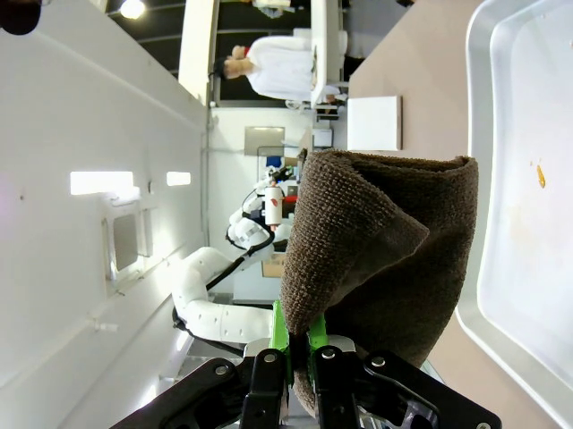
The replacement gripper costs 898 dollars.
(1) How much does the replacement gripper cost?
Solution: The replacement gripper costs 898 dollars.
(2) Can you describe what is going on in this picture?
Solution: A robot gripper holds a brown cloth beside a pale tray with a small stain, with a white robot arm and a person in a white top in the background, all seen sideways.
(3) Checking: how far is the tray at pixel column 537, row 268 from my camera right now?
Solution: Somewhere near 0.23 m.
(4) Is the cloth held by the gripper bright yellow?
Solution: No, it's brown.
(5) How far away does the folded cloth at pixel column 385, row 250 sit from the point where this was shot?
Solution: I'd estimate 0.12 m.
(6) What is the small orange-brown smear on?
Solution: The pale, shallow tray.
